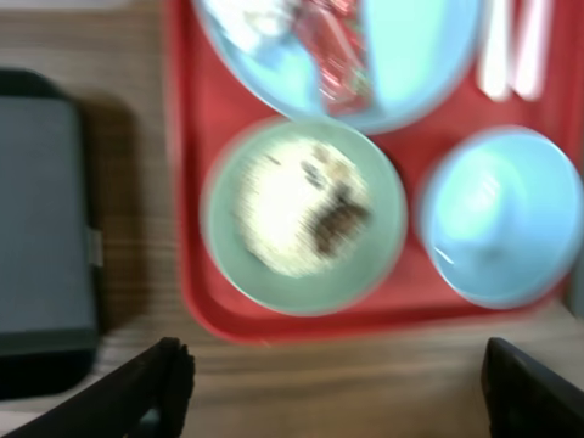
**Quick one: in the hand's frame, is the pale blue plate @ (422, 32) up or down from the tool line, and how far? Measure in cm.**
Shift 6.9 cm up.

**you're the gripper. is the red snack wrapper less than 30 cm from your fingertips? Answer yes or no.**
Yes.

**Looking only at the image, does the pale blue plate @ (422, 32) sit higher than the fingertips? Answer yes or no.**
Yes.

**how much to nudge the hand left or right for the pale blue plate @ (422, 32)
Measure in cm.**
6.0 cm right, more or less.

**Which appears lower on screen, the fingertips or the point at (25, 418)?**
In the camera image, the point at (25, 418) appears lower than the fingertips.

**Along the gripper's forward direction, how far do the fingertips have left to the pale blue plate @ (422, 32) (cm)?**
23.7 cm more.

